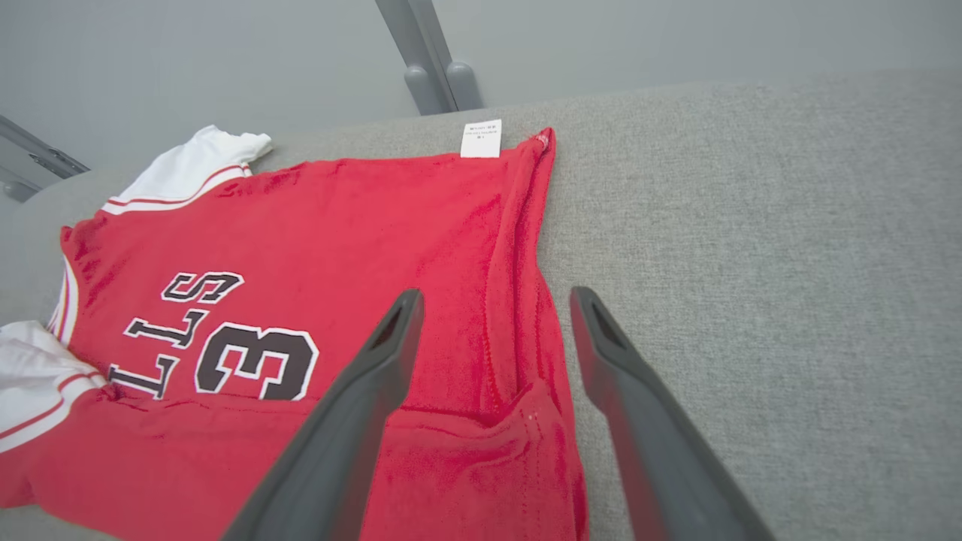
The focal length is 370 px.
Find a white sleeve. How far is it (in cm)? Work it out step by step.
Pixel: (205, 162)
Edges: (103, 209), (264, 133)
Size in the image = √((264 - 103)² + (209 - 133)²) = 178 px
Real size ≈ 16.4 cm
Distance = focal length × real size / size in the image = 370 × 16.4 / 178 = 34.1 cm
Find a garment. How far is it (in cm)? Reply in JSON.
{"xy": [238, 271], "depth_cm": 25.0}
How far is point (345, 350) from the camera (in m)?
0.20
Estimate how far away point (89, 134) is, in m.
0.80
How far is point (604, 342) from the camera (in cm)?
8.7
